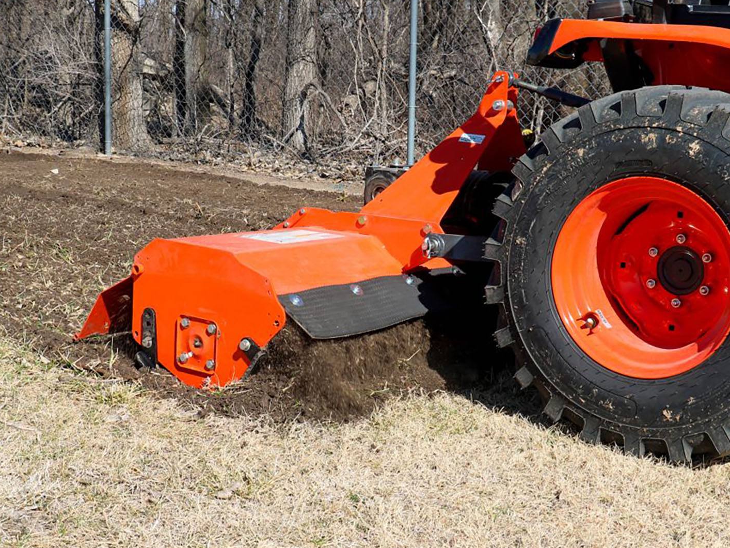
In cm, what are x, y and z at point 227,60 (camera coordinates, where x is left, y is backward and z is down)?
(134, -968, -208)

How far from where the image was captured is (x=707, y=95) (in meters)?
2.81

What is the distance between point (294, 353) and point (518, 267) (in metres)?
0.78

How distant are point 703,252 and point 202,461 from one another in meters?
1.60

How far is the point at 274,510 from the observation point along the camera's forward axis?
261 cm

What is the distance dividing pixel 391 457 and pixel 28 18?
10.1 metres

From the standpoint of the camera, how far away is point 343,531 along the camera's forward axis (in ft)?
8.13

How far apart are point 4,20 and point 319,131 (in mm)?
4819

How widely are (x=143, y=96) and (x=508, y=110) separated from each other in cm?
754

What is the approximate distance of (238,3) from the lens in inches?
389

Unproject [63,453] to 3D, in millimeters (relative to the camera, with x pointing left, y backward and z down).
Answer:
(884, -2962, 525)

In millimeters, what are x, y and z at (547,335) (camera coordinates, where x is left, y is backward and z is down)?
(-564, -3045, 191)

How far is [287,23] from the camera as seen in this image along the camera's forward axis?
926 cm

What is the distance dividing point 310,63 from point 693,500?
7167mm

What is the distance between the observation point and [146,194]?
7.54m

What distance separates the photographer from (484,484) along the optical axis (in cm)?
277

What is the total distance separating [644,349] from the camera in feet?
9.91

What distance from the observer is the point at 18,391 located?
345 centimetres

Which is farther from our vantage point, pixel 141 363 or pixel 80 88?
pixel 80 88

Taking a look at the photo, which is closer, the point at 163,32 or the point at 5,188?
the point at 5,188

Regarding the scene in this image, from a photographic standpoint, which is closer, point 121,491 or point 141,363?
point 121,491

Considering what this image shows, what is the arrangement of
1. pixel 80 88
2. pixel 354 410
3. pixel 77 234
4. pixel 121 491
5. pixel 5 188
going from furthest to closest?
pixel 80 88
pixel 5 188
pixel 77 234
pixel 354 410
pixel 121 491

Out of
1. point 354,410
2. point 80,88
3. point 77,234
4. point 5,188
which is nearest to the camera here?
point 354,410
